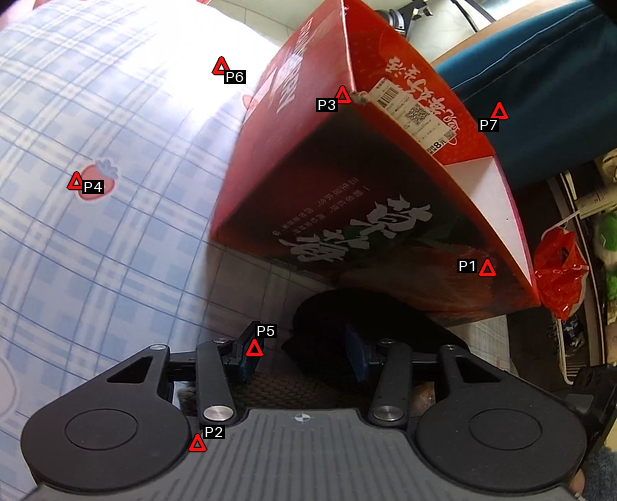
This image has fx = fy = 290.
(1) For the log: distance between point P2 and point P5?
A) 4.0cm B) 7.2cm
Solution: B
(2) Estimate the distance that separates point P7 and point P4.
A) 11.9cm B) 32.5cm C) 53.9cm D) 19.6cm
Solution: C
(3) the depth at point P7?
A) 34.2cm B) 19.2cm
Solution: A
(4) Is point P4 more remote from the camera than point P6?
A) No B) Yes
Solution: A
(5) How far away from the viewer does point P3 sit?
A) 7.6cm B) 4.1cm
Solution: A
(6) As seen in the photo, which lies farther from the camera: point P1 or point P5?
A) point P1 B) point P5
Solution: A
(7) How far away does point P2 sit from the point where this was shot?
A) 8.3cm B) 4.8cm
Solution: B
